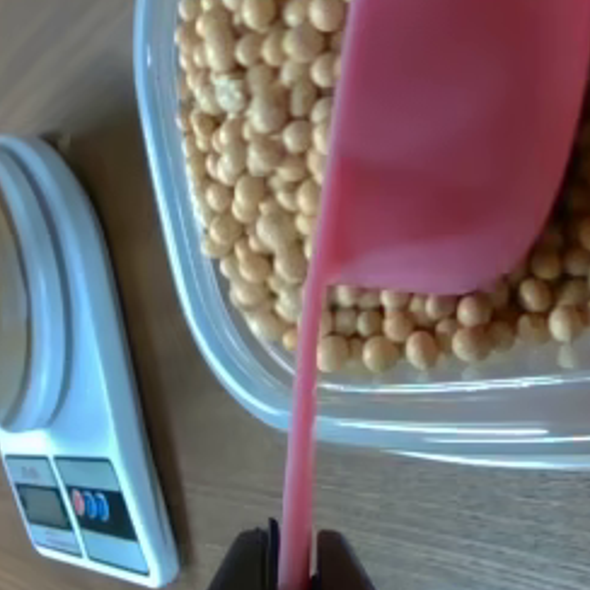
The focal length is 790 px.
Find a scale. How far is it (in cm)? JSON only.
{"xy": [68, 431], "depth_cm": 36.5}
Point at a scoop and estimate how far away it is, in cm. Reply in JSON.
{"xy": [465, 61], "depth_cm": 10.1}
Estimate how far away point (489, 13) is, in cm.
10.1
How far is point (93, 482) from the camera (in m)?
0.357
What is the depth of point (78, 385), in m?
0.349
